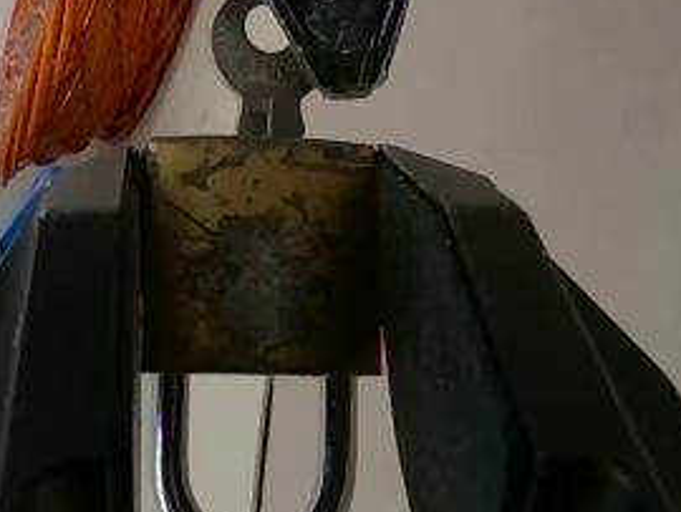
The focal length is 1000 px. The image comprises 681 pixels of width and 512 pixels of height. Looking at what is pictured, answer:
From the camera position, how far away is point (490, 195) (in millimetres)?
94

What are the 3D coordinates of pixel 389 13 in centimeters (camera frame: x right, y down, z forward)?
(0.5, -2.2, 9.1)

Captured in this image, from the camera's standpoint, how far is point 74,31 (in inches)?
18.19

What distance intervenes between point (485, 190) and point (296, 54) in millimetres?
24

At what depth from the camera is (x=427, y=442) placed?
0.087m

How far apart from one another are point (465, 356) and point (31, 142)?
461mm

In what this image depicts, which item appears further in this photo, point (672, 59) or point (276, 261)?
point (672, 59)

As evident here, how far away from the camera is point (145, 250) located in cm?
9.9

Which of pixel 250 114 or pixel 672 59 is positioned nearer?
pixel 250 114

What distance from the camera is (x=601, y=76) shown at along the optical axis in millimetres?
202

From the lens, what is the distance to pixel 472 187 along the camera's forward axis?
9.6cm

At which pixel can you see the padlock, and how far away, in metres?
[256, 261], 0.101 metres

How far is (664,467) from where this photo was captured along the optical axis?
72 millimetres

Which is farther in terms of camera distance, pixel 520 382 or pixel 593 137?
pixel 593 137

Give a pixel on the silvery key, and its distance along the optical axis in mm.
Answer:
(256, 59), 109 mm

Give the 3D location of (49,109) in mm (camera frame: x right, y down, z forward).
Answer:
(-147, -74, 487)

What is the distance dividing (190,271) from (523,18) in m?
0.152

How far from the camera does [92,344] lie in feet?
0.227

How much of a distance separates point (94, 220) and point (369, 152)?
0.107 feet
